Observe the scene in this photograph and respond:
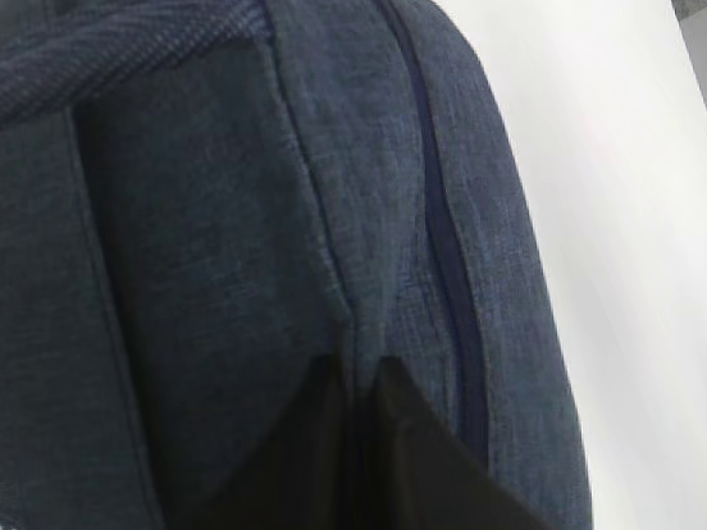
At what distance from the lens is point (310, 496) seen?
0.075 metres

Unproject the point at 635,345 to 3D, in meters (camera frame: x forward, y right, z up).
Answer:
(0.454, 0.201, -0.057)

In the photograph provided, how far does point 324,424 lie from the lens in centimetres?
9.2

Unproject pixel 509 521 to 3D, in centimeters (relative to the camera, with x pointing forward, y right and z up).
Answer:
(6.9, 1.7, -2.7)

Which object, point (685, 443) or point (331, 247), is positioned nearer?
point (331, 247)

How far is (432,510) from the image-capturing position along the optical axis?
0.237 ft

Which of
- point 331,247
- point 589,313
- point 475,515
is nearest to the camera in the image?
point 475,515

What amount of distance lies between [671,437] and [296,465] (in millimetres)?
457

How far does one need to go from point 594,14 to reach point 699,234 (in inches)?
7.80

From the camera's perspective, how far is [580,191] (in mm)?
447

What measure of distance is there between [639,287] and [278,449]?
0.440 metres

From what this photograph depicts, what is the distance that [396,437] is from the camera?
0.089m

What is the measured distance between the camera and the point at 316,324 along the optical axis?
11.2 centimetres

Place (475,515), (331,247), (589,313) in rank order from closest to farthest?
(475,515), (331,247), (589,313)

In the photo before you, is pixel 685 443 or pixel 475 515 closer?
pixel 475 515

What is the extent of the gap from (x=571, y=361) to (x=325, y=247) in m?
0.345

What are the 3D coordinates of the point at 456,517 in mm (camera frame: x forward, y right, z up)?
(71, 11, -28)

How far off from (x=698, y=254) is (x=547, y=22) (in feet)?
0.738

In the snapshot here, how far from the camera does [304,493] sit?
0.075 m

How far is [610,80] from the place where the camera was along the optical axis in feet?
1.597

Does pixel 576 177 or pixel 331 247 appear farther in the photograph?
pixel 576 177

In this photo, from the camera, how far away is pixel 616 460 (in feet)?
1.396

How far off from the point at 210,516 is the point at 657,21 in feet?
1.939
